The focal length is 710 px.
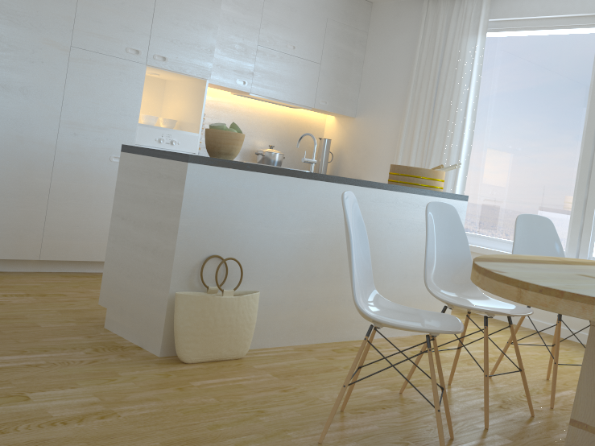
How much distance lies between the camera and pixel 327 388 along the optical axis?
328 cm

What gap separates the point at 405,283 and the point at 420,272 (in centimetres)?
16

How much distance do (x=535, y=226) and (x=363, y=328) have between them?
1.16 meters

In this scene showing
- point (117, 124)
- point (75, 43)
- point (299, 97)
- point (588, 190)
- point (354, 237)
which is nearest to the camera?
point (354, 237)

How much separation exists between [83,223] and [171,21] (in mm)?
1616

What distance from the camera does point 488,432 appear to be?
305 centimetres

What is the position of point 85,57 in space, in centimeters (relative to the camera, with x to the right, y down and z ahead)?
(-144, -112, 471)

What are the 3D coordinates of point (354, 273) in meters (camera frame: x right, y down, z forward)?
(0.22, 0.19, 2.75)

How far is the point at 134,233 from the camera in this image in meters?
3.54

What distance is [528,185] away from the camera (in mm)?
5872

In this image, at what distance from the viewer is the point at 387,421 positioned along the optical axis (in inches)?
117

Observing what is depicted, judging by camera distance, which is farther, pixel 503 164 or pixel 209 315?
pixel 503 164

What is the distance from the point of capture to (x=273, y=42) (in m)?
6.14

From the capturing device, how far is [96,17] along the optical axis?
4712 millimetres

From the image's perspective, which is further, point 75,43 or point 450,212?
point 75,43

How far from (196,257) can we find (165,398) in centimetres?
78

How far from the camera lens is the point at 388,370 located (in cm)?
376

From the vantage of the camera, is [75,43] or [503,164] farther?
[503,164]

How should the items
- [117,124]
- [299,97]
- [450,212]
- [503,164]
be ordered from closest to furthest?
[450,212] → [117,124] → [503,164] → [299,97]

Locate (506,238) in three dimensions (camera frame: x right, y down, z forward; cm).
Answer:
(171, 12, 599)

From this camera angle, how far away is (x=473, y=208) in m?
6.21

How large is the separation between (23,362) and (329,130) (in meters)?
4.84

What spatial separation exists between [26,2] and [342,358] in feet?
9.61
